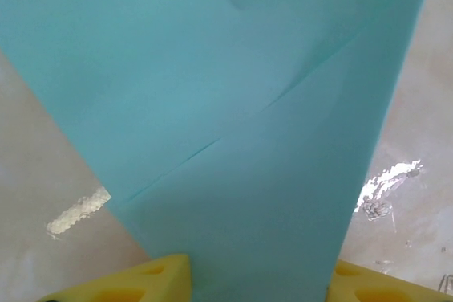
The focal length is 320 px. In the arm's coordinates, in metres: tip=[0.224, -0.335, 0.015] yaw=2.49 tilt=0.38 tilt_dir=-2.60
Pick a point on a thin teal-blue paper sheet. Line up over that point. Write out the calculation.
Thin teal-blue paper sheet: pixel (219, 87)
Going straight down, the gripper lands at: (250, 269)
Offset right in the image ≈ -0.009 m
Offset up in the image ≈ 0.053 m
Image right, in the arm's axes = (cos(yaw), sin(yaw)) = (cos(2.49), sin(2.49)) = (-0.795, 0.606)
Image up, in the arm's axes = (-sin(yaw), cos(yaw)) = (-0.606, -0.795)
Move = offset right · image right + offset up · image up = -0.009 · (-0.795, 0.606) + 0.053 · (-0.606, -0.795) = (-0.025, -0.048) m
Target = tip + move = (0.224, -0.335) + (-0.025, -0.048) = (0.199, -0.383) m
Distance to move = √((-0.025)² + (-0.048)²) = 0.054 m
Lined up to begin with (within 0.02 m)? 0.054 ≥ 0.02, so no
